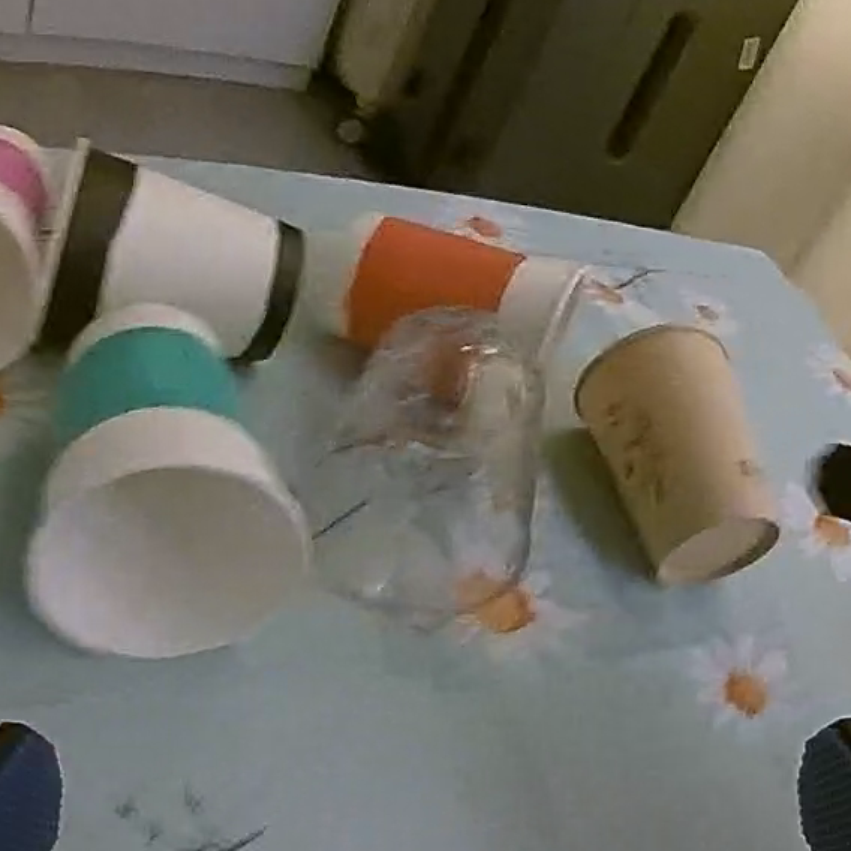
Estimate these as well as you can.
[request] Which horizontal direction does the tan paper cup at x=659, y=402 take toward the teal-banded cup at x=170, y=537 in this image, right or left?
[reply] left
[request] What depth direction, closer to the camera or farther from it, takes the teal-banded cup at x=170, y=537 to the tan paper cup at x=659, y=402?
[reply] farther
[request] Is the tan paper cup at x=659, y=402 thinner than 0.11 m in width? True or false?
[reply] true
